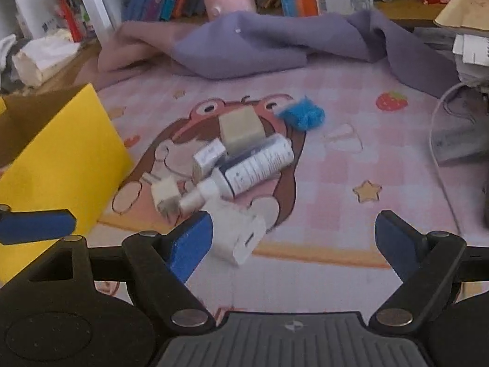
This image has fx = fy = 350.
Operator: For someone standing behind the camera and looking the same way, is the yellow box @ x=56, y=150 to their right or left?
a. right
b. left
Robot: b
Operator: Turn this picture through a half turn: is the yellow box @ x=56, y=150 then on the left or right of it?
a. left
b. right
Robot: b
